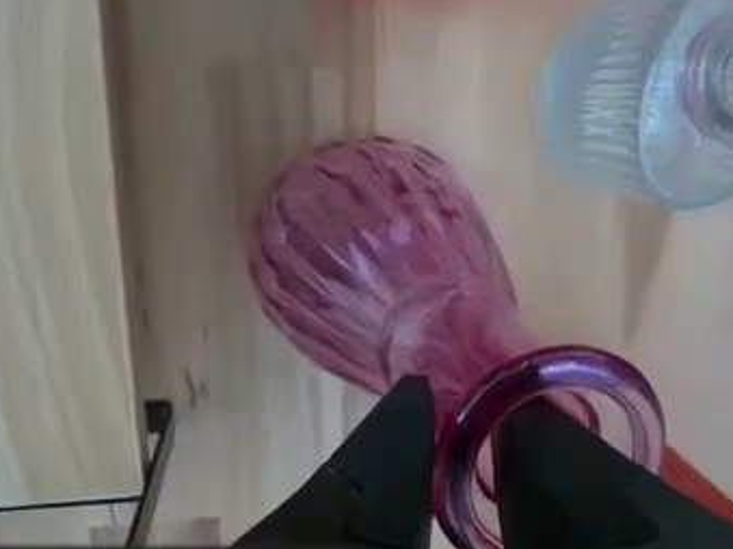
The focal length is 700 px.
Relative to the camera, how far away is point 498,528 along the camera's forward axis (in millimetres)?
97

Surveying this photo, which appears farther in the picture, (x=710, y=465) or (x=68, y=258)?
(x=710, y=465)

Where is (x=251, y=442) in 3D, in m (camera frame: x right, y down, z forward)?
(-0.040, 0.059, 0.246)

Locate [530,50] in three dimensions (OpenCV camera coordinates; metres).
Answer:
(0.053, -0.072, 0.223)

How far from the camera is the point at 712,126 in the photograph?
159mm

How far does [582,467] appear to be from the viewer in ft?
0.239

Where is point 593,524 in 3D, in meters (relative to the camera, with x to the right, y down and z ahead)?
(0.021, 0.023, 0.063)

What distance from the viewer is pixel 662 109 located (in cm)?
16.2

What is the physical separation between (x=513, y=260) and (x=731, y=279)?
86 millimetres

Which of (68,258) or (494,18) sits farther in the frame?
(494,18)

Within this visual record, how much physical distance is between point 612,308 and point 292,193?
0.412 ft

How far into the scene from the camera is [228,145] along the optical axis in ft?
0.719

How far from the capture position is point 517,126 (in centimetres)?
22.9

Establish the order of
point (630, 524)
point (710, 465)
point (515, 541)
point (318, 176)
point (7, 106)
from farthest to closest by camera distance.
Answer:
point (710, 465) → point (318, 176) → point (7, 106) → point (515, 541) → point (630, 524)

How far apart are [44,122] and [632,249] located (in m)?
0.188

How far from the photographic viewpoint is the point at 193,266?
0.746 feet

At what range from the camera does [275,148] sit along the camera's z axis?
221 mm

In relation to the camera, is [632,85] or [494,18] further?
[494,18]

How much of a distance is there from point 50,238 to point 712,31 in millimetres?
165

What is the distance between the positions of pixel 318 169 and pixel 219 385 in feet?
0.280

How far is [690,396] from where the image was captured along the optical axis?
26.3 cm

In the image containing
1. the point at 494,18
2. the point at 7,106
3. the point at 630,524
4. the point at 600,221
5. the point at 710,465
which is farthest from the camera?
the point at 710,465
